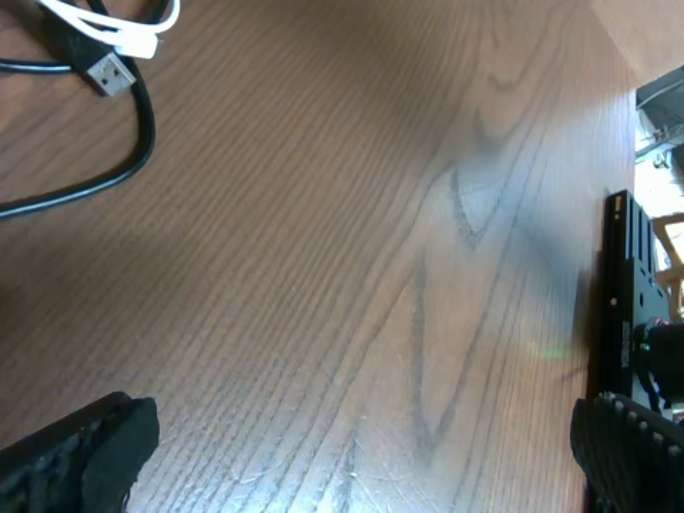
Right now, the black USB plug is 173 mm from the gripper tips.
